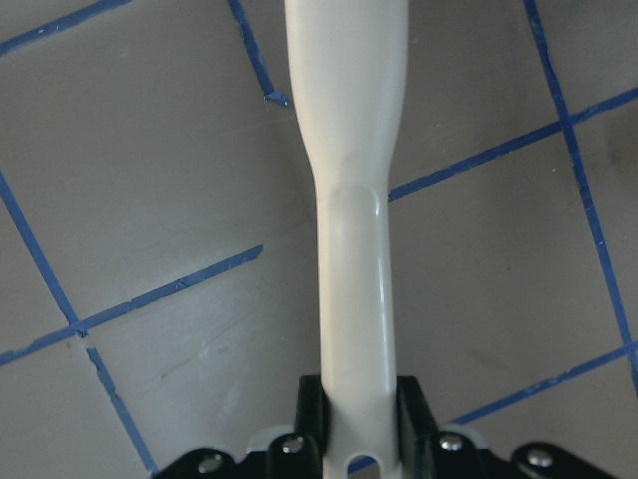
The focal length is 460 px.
> What's the depth of the spot at pixel <543, 80> in this frame, in m? Return JSON.
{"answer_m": 0.369}
> Give me the depth of the spot at pixel <352, 342>. Answer in m. Return JSON.
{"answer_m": 0.142}
> If I drew a straight line from the spot at pixel <336, 276> to the spot at pixel <2, 442>, how long would it be, in m? Return JSON.
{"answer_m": 0.378}
